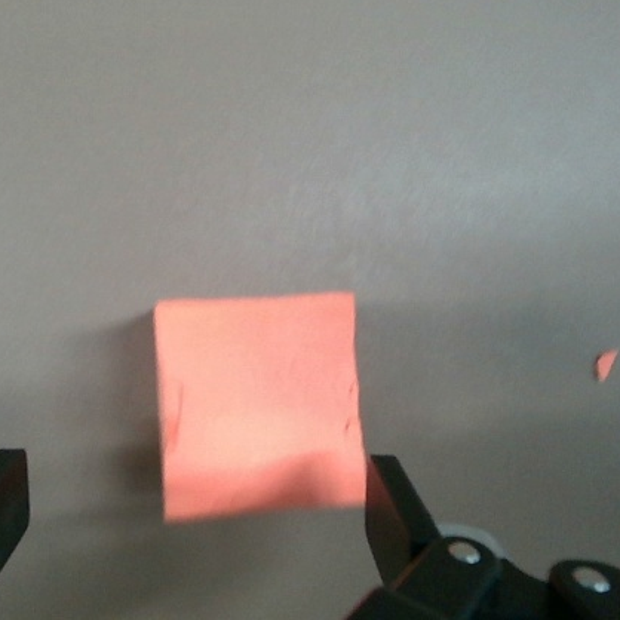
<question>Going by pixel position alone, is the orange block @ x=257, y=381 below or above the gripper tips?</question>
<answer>In the photo, the orange block @ x=257, y=381 is above the gripper tips.</answer>
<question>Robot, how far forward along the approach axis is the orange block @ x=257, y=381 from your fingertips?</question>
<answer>0.7 centimetres more.</answer>
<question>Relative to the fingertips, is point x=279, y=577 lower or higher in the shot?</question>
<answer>In the shot, point x=279, y=577 appears lower than the fingertips.</answer>
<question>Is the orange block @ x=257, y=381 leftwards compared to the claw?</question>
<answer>No</answer>
